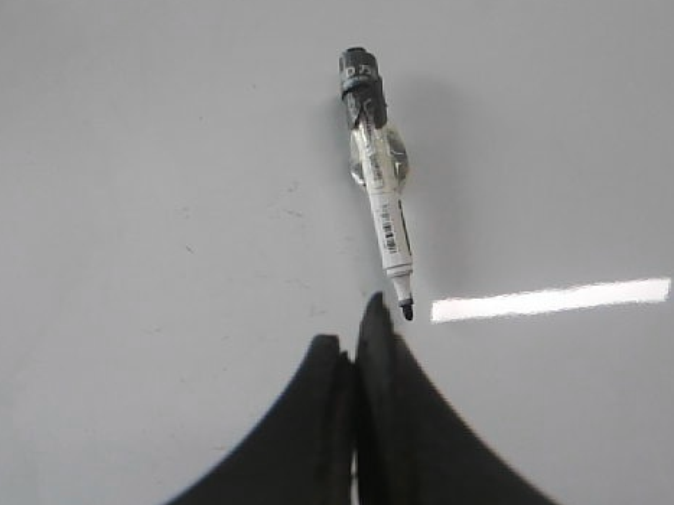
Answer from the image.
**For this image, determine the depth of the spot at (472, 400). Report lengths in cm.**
35 cm

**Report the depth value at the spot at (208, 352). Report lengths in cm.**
36 cm

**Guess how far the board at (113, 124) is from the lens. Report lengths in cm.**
38 cm

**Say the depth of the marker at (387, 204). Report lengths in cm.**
34 cm

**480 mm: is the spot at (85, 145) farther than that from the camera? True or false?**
False

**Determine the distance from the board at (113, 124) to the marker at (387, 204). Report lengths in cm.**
15 cm

